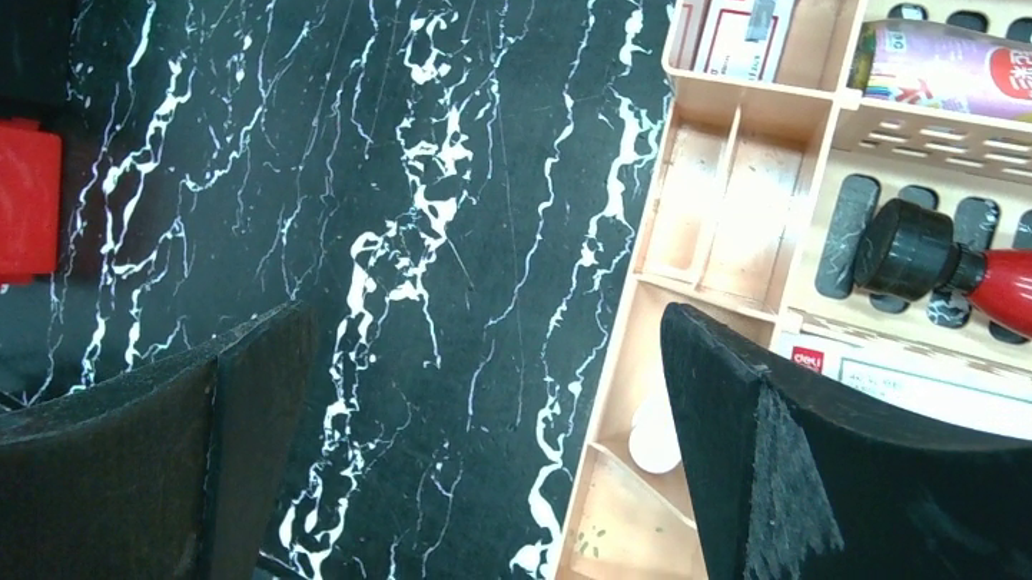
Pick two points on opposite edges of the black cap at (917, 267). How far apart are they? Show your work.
True size ≈ 3.6 cm
Edge pixels: (907, 300), (936, 213)
Size in the image = √((936 − 907)² + (300 − 213)²) = 92 px
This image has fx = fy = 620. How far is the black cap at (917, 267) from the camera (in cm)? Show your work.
Distance = focal length × true size ÷ size in the image = 620 × 3.6 ÷ 92 = 24.3 cm
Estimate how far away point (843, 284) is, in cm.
28.6
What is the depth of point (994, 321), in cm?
25.2
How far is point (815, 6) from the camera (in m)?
0.292
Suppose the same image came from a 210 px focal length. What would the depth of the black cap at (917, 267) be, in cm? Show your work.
Distance = focal length × true size ÷ size in the image = 210 × 3.6 ÷ 92 = 8.2 cm
